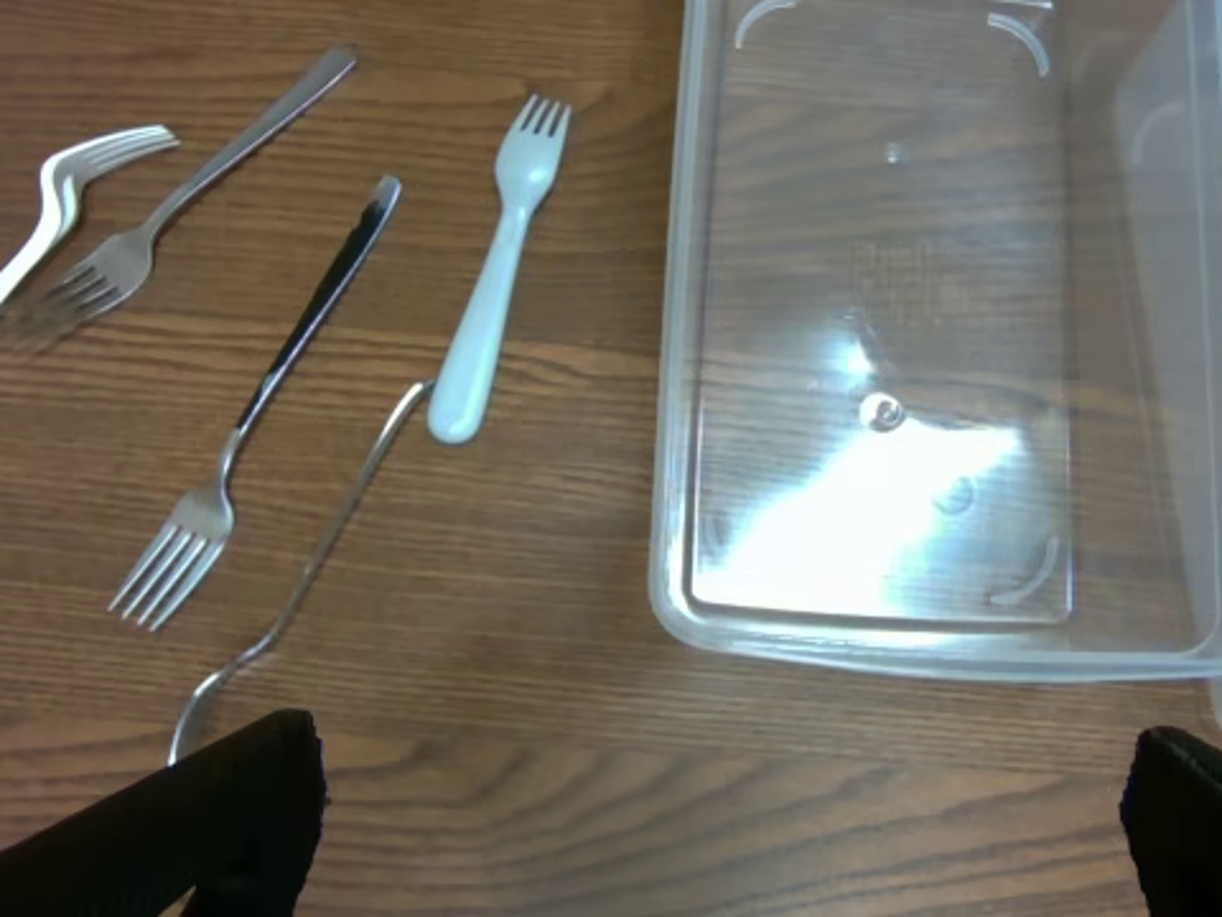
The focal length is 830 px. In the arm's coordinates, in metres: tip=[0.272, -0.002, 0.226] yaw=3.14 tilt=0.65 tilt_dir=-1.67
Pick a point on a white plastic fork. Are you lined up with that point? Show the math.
White plastic fork: pixel (95, 156)
Spot straight below the gripper: (683, 661)
Gap right in the picture ≈ -0.249 m
Gap up in the picture ≈ 0.205 m
Picture right, in the arm's axes = (cos(yaw), sin(yaw)) = (cos(3.14), sin(3.14)) = (-1.000, 0.002)
Picture up, in the arm's axes = (-sin(yaw), cos(yaw)) = (-0.002, -1.000)
Move = gap right · picture right + gap up · picture up = -0.249 · (-1.000, 0.002) + 0.205 · (-0.002, -1.000) = (0.249, -0.205) m
Goal = tip + move = (0.272, -0.002) + (0.249, -0.205) = (0.521, -0.207) m
Length of the move = √(0.249² + (-0.205)²) = 0.323 m
Lined up (within 0.02 m)? 0.323 ≥ 0.02, so no
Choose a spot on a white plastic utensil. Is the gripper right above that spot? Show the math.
White plastic utensil: pixel (530, 151)
Spot straight below the gripper: (683, 661)
Gap right in the picture ≈ -0.069 m
Gap up in the picture ≈ 0.215 m
Picture right, in the arm's axes = (cos(yaw), sin(yaw)) = (cos(3.14), sin(3.14)) = (-1.000, 0.002)
Picture up, in the arm's axes = (-sin(yaw), cos(yaw)) = (-0.002, -1.000)
Move = gap right · picture right + gap up · picture up = -0.069 · (-1.000, 0.002) + 0.215 · (-0.002, -1.000) = (0.069, -0.215) m
Goal = tip + move = (0.272, -0.002) + (0.069, -0.215) = (0.341, -0.217) m
Length of the move = √(0.069² + (-0.215)²) = 0.226 m
Lined up (within 0.02 m)? 0.226 ≥ 0.02, so no
